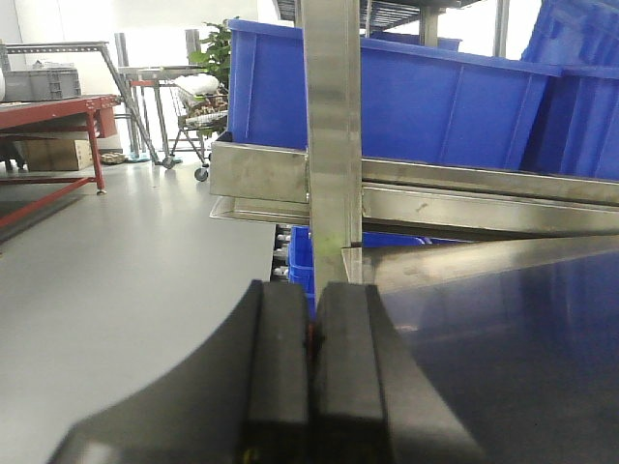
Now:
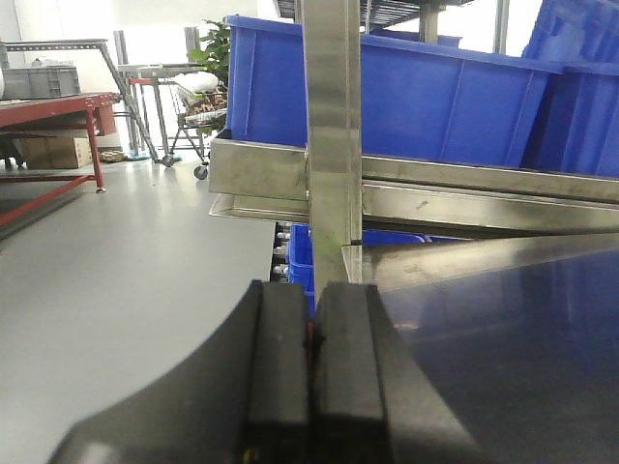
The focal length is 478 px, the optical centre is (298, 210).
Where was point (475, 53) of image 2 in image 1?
[474, 56]
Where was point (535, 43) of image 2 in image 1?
[534, 46]
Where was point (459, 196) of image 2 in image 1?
[459, 199]
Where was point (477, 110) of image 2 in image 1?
[476, 113]
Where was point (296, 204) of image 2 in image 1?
[296, 206]
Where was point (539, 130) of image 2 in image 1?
[538, 133]
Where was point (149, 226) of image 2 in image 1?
[149, 228]
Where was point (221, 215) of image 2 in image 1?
[222, 217]
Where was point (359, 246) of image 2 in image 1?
[359, 249]
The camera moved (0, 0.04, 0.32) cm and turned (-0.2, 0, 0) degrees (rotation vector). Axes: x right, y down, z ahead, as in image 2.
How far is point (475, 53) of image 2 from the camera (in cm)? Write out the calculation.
Match in image 1: (474, 56)
Lens distortion: small
With the camera's turn undone = (474, 56) rotated by (0.2, 0, 0) degrees = (474, 54)
Parallax in x = 474 - 475 = -1 px, too small to triangulate
Depth ~ 63.7 cm
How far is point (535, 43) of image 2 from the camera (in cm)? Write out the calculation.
Match in image 1: (534, 46)
Lens distortion: small
With the camera's turn undone = (534, 46) rotated by (0.2, 0, 0) degrees = (534, 44)
Parallax in x = 534 - 535 = -1 px, too small to triangulate
Depth ~ 85.2 cm
